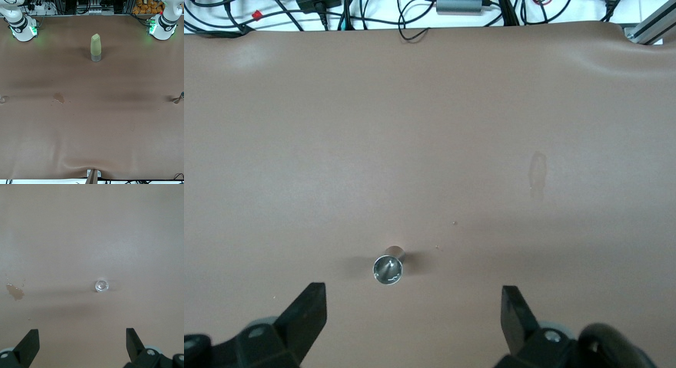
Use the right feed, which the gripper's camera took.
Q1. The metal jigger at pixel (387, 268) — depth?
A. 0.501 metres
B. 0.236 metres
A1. A

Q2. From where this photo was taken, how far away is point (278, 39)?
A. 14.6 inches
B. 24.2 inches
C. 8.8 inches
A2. B

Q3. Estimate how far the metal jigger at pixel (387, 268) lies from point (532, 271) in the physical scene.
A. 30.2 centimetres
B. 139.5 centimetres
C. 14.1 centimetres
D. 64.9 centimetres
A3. A

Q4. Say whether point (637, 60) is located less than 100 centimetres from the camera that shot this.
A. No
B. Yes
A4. B

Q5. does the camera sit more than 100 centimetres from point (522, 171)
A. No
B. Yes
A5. A

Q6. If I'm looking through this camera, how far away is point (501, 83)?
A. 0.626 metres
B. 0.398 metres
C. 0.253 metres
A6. A

